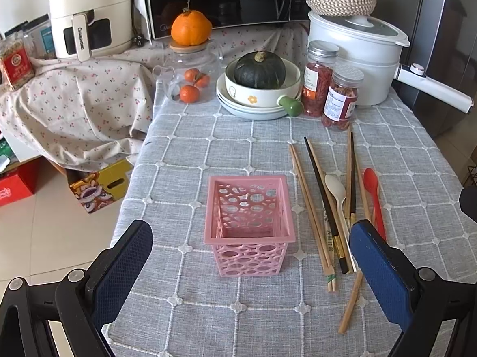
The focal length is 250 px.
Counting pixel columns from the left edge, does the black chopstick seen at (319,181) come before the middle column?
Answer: no
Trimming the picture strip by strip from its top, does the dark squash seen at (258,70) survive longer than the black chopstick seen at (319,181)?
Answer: no
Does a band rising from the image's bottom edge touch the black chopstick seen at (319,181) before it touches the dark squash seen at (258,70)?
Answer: yes
